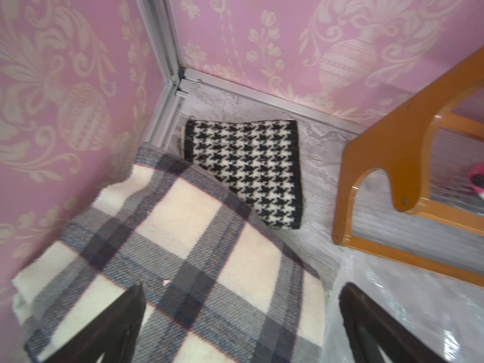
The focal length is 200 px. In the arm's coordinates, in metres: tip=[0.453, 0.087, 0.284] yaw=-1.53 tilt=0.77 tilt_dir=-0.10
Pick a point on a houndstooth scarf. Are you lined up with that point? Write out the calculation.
Houndstooth scarf: pixel (244, 167)
Where the gripper would land if it went straight down: (224, 261)
Gap right in the picture ≈ 0.033 m
Gap up in the picture ≈ 0.138 m
Picture right, in the arm's axes = (cos(yaw), sin(yaw)) = (cos(-1.53), sin(-1.53)) = (0.041, -0.999)
Picture up, in the arm's axes = (-sin(yaw), cos(yaw)) = (0.999, 0.041)
Move = gap right × picture right + gap up × picture up = 0.033 × (0.041, -0.999) + 0.138 × (0.999, 0.041) = (0.139, -0.027) m
New position = tip + move = (0.453, 0.087) + (0.139, -0.027) = (0.592, 0.060) m
Length of the move = √(0.139² + (-0.027)²) = 0.142 m
Lined up (within 0.02 m)? 0.142 ≥ 0.02, so no
